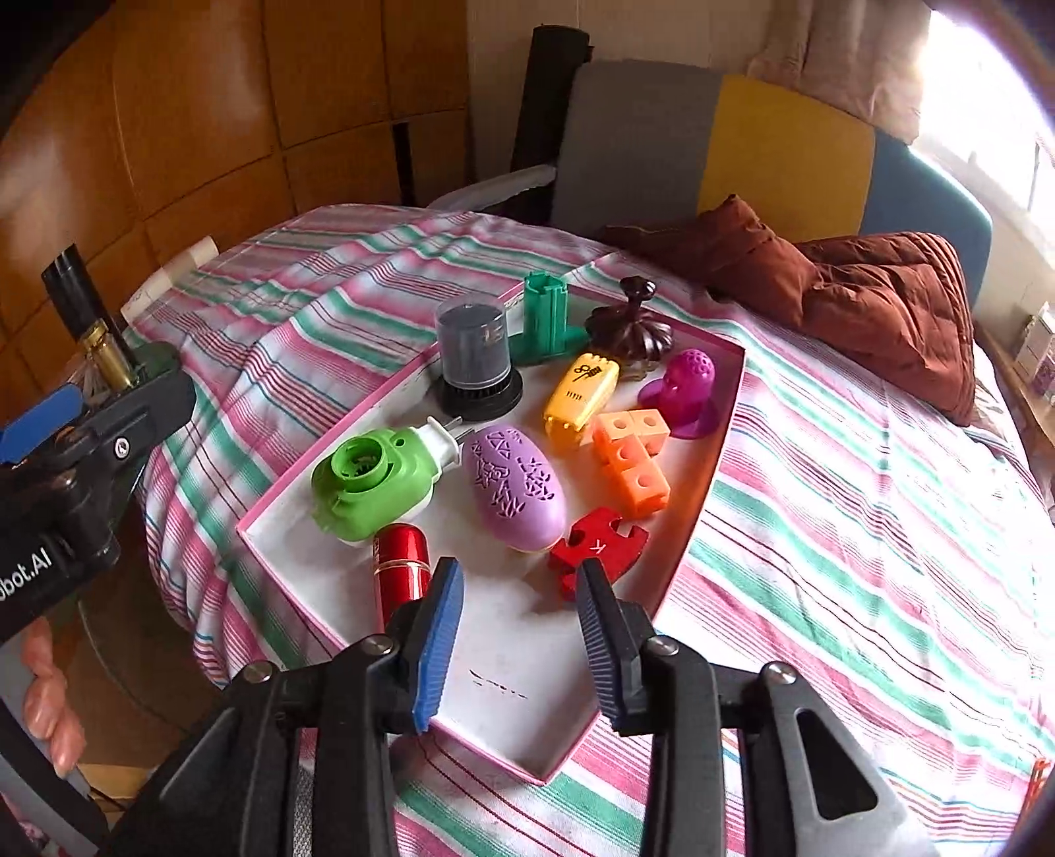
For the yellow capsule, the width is 1.1 inches.
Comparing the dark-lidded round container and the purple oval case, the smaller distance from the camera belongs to the purple oval case.
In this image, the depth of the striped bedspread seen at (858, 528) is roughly 7.9 inches.
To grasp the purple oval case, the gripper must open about 1.6 inches.
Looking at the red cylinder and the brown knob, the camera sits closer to the red cylinder.
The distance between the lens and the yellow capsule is 8.9 inches.
